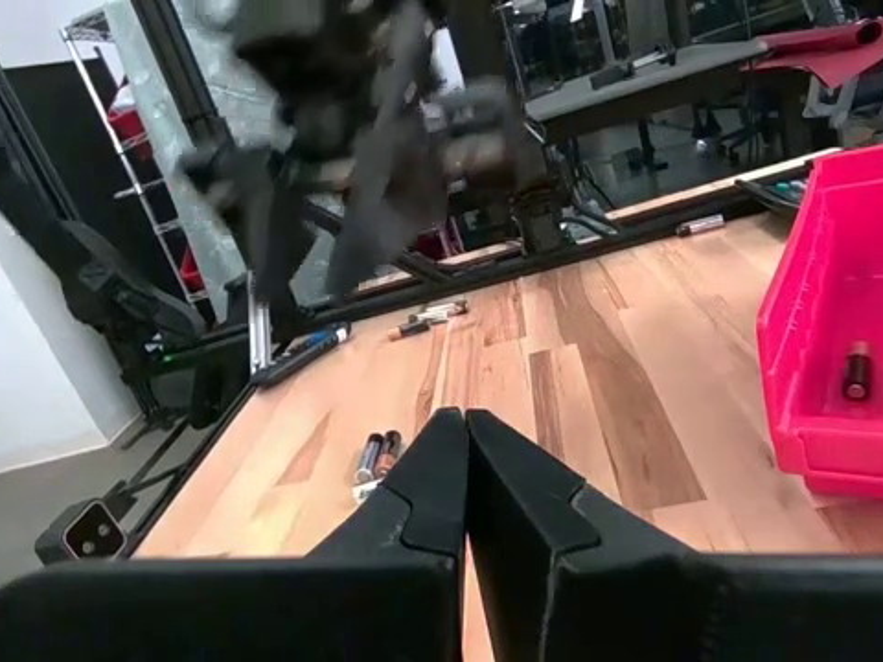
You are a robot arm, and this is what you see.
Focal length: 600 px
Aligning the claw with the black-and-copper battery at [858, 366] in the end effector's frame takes 26.1 centimetres right and 9.3 centimetres down.
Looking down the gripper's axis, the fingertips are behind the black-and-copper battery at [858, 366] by 23.7 centimetres.
